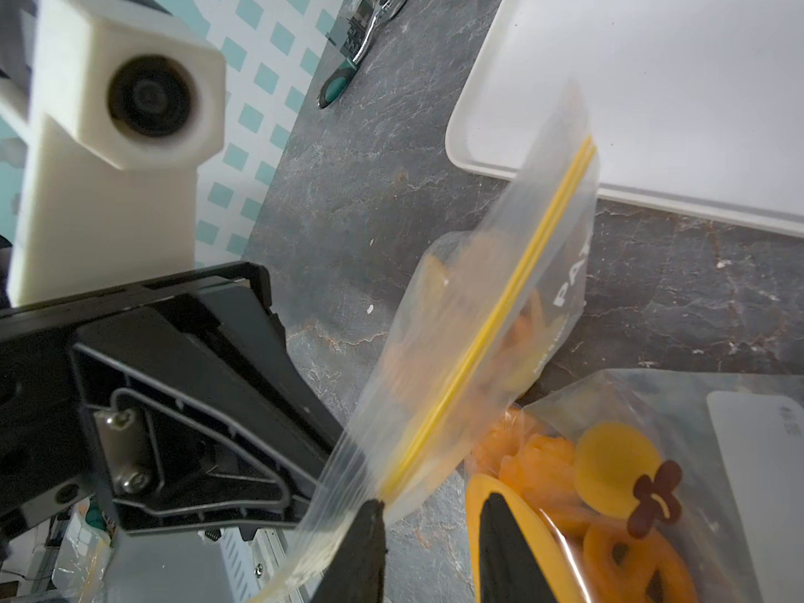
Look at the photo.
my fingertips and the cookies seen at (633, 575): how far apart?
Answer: 0.08 m
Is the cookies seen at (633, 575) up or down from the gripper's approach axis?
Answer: down
